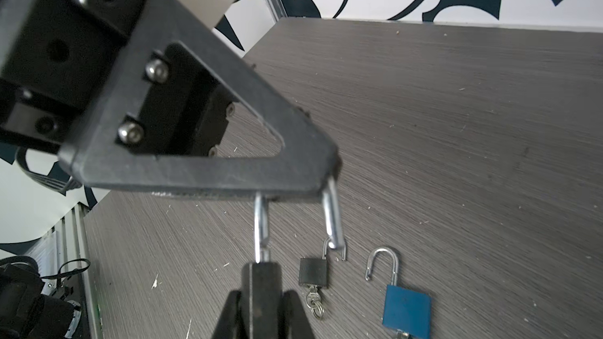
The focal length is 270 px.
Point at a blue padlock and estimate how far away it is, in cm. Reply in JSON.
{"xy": [407, 304], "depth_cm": 24.8}
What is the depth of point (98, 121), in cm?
8.6
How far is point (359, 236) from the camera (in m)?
0.317
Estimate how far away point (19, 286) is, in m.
0.370
